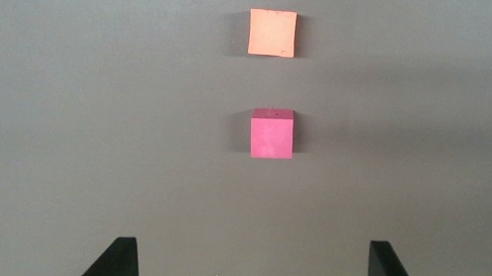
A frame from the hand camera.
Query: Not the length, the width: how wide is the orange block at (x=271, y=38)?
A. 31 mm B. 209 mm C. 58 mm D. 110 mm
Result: C
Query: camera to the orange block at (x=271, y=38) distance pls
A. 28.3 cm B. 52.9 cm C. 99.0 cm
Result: B
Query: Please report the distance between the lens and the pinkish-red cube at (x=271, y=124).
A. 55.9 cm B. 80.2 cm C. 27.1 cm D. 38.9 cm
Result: A
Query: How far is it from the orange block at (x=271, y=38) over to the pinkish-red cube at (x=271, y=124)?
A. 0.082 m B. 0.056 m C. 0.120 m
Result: C
